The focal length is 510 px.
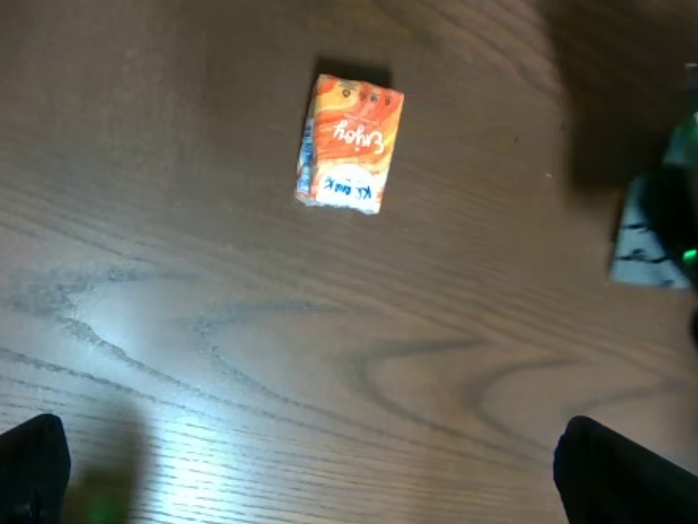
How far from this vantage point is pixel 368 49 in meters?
0.328

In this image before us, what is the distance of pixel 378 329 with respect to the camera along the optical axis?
0.361m

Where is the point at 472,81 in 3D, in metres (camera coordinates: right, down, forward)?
(0.083, -0.122, 0.352)

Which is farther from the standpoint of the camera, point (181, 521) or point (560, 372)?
point (560, 372)

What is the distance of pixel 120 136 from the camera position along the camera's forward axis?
0.961 ft

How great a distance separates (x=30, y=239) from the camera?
287mm

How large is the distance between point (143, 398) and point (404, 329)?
0.183m

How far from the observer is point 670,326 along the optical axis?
437 mm

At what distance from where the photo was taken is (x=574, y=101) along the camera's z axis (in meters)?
0.377

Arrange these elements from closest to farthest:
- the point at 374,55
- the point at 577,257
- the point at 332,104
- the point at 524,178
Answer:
the point at 332,104, the point at 374,55, the point at 524,178, the point at 577,257

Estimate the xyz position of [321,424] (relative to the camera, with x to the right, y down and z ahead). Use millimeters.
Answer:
(-20, 115, 361)

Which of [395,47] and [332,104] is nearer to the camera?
[332,104]

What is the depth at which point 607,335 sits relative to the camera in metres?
0.420

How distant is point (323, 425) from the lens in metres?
0.361

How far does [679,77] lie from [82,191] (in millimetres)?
431

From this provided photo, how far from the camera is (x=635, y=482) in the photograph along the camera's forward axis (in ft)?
0.250

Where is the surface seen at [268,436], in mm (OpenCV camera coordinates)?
(-57, 121, 350)

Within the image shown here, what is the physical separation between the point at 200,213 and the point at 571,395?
0.320 meters

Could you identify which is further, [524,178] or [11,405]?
[524,178]

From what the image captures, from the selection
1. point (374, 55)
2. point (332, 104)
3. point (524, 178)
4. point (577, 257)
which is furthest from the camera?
point (577, 257)

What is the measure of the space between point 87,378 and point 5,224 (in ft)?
0.346

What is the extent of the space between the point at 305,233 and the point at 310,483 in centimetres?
18.1

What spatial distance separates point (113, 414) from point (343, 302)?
16.7cm
